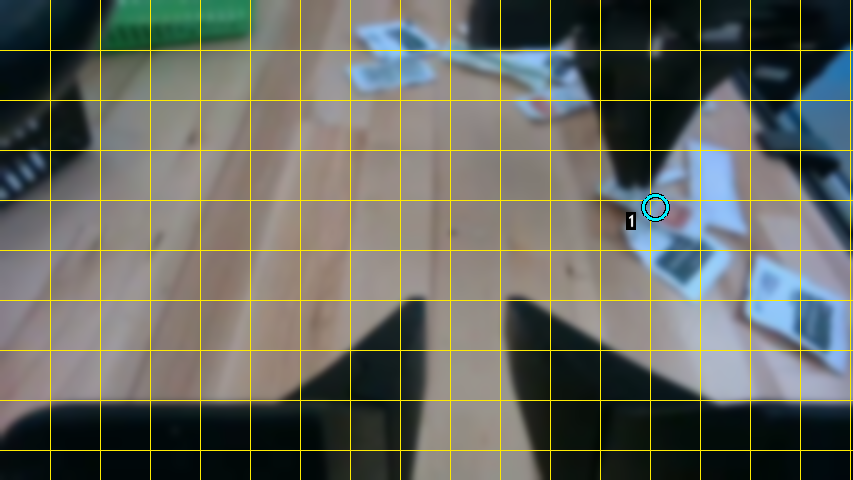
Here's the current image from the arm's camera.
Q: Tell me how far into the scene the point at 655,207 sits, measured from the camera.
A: 27.7 cm, roughly.
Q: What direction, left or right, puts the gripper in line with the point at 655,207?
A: Right, as far as I can tell.
